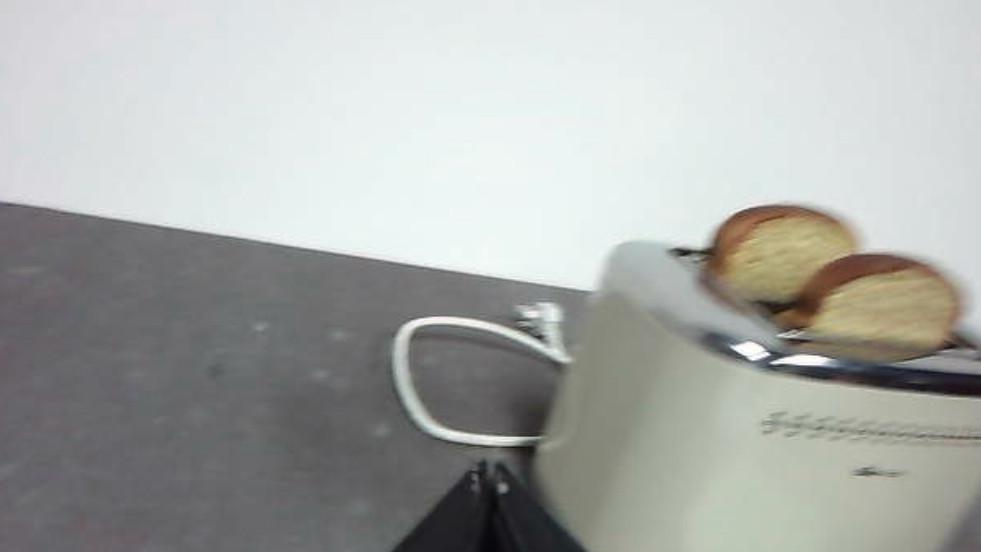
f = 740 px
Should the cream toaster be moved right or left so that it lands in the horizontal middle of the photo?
Left.
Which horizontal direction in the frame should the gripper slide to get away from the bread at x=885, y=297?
Left.
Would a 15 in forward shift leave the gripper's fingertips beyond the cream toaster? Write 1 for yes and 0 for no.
1
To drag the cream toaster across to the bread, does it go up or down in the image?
Up.
